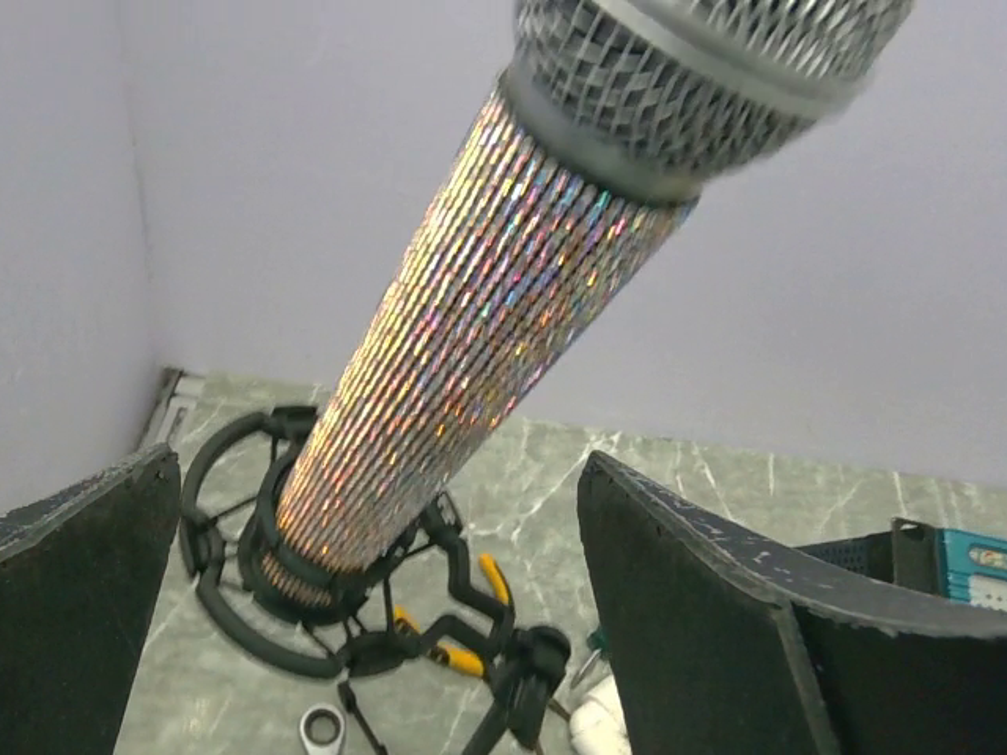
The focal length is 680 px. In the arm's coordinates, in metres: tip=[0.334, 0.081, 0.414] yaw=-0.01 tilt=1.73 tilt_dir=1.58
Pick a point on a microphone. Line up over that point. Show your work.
Microphone: pixel (655, 93)
Spot straight below the gripper: (345, 647)
Error right in the image ~ 0.024 m
Error up in the image ~ -0.015 m, ignoring height (the point only appears above the landing spot because of the viewpoint)
Image right, in the arm's axes = (cos(yaw), sin(yaw)) = (cos(-0.01), sin(-0.01)) = (1.000, -0.010)
Image up, in the arm's axes = (-sin(yaw), cos(yaw)) = (0.010, 1.000)
Move = error right * image right + error up * image up = 0.024 * (1.000, -0.010) + (-0.015) * (0.010, 1.000) = (0.024, -0.015) m
New position = tip + move = (0.334, 0.081) + (0.024, -0.015) = (0.358, 0.066) m
Distance to move = sqrt(0.024**2 + (-0.015)**2) = 0.028 m
Lined up before moving (within 0.02 m)? 0.028 >= 0.02, so no
